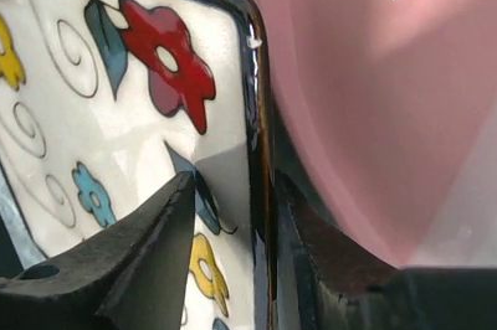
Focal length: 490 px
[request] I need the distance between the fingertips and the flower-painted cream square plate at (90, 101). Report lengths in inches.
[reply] 2.6 in
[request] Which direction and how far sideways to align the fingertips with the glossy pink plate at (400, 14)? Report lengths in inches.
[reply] Right: 1.4 in
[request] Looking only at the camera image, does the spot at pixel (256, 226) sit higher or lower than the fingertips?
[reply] Lower
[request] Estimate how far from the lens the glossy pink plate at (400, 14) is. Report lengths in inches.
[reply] 3.9 in
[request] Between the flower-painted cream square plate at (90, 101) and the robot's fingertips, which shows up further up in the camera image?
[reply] The flower-painted cream square plate at (90, 101)
